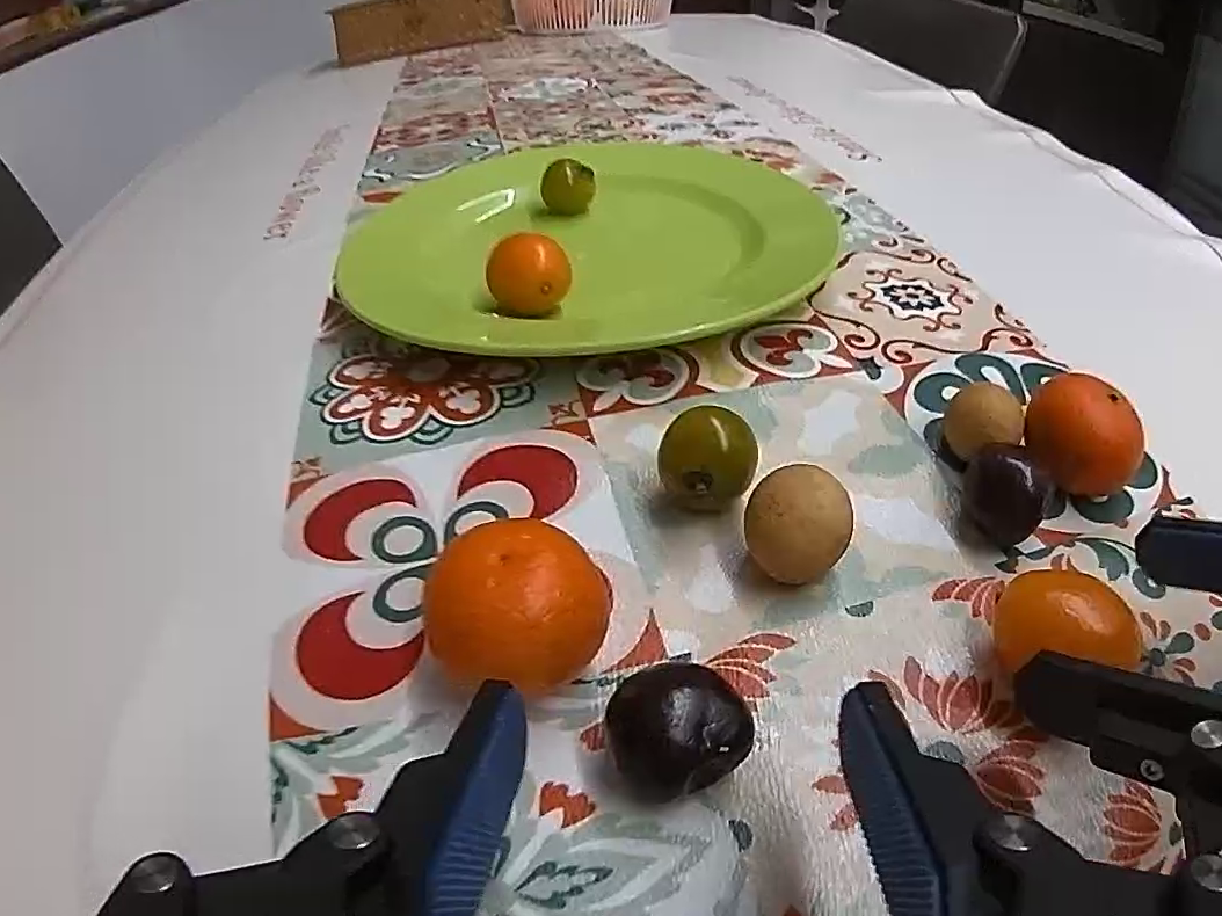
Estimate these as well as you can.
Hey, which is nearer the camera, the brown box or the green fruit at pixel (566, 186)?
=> The green fruit is closer.
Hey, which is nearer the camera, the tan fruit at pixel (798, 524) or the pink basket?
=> The tan fruit is closer.
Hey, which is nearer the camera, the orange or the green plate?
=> The orange is closer.
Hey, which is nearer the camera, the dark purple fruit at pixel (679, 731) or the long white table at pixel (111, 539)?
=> The dark purple fruit is closer.
